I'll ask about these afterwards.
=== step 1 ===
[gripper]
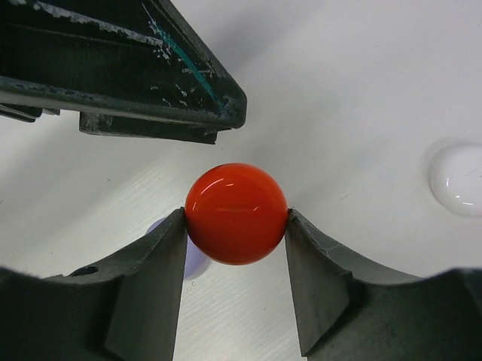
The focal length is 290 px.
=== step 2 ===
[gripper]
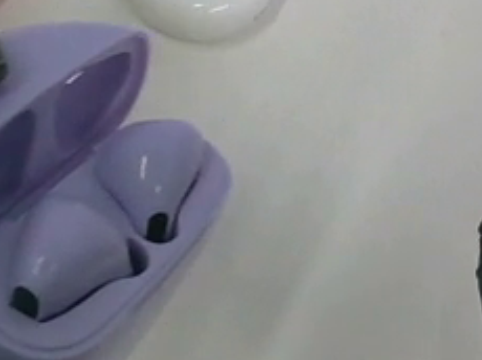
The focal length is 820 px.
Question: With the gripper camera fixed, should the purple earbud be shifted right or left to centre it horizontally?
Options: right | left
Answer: right

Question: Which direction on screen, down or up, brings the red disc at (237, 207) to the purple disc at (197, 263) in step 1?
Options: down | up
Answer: down

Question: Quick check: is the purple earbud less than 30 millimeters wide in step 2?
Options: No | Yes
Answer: Yes

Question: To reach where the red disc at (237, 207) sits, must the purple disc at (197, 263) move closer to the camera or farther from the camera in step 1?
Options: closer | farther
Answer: closer

